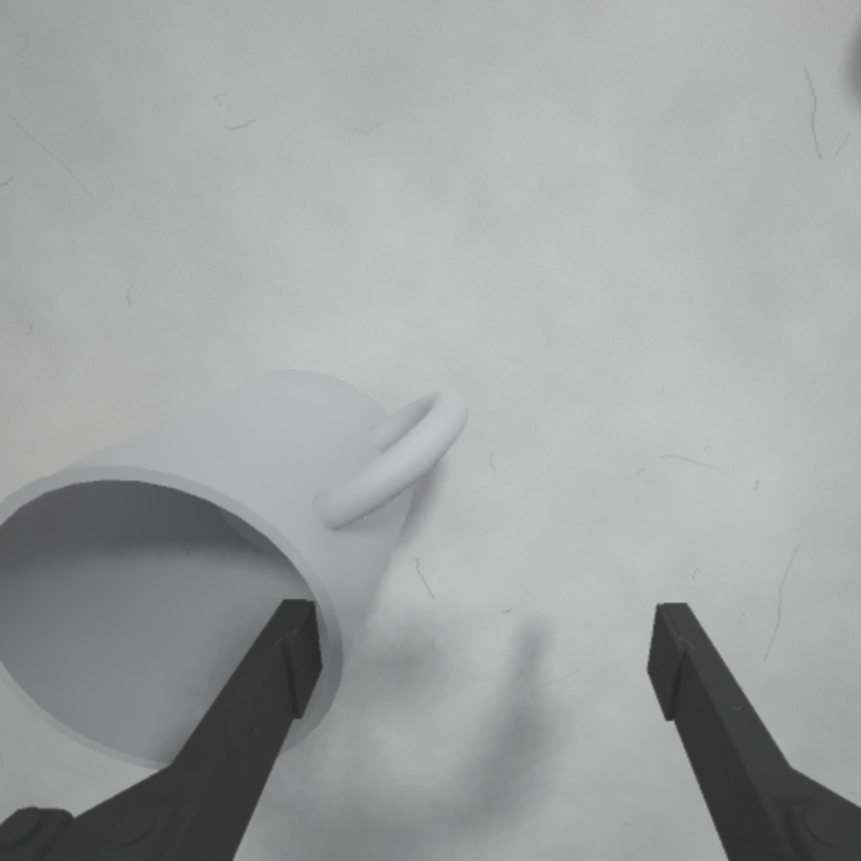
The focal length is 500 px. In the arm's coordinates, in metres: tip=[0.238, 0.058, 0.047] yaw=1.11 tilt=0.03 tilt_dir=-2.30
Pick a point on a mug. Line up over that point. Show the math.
Mug: at (185, 574)
Where the gripper would land: (494, 485)
Gap right in the picture ≈ -0.104 m
Gap up in the picture ≈ -0.020 m
Picture right, in the arm's axes = (cos(yaw), sin(yaw)) = (cos(1.11), sin(1.11)) = (0.445, 0.896)
Picture up, in the arm's axes = (-sin(yaw), cos(yaw)) = (-0.896, 0.445)
Move = gap right × picture right + gap up × picture up = -0.104 × (0.445, 0.896) + (-0.020) × (-0.896, 0.445) = (-0.028, -0.102) m
Goal = tip + move = (0.238, 0.058) + (-0.028, -0.102) = (0.210, -0.044) m
Length of the move = √((-0.028)² + (-0.102)²) = 0.106 m
Lined up already (within 0.02 m)? 0.106 ≥ 0.02, so no
